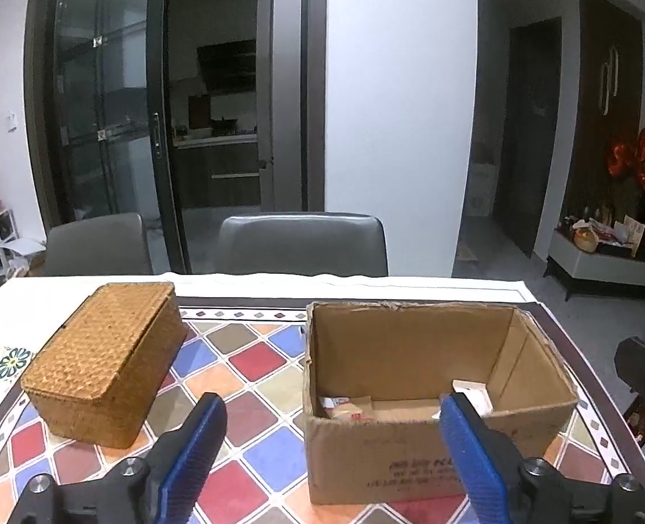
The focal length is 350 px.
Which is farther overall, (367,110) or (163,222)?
(163,222)

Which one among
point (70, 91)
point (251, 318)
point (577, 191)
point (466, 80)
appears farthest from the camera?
point (577, 191)

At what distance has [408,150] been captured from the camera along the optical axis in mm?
1312

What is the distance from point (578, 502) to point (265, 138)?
1.675m

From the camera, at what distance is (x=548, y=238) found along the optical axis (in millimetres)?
2271

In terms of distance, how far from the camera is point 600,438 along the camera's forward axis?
12.16 inches

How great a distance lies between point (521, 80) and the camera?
2559mm

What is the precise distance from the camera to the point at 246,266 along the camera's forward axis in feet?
2.438

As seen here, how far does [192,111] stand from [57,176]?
7.279 feet

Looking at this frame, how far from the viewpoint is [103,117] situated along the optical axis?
136.5 cm

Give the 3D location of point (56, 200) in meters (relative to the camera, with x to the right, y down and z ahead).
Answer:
(-1.491, -0.401, 1.526)

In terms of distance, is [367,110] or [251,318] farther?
[367,110]

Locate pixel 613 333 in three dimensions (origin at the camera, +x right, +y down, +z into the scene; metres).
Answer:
(1.875, 0.387, 1.632)

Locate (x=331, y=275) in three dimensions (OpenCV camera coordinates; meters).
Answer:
(0.019, 0.027, 0.716)

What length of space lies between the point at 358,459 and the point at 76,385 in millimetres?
317

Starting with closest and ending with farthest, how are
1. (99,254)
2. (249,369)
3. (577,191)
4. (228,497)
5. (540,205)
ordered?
(228,497) < (249,369) < (99,254) < (577,191) < (540,205)

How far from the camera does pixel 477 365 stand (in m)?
0.375

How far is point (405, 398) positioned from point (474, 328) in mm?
126

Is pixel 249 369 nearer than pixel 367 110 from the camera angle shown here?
Yes

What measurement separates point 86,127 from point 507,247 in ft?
10.401

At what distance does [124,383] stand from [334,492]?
26.3 centimetres

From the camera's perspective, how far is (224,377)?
452 millimetres

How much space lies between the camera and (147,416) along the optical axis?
38.0cm
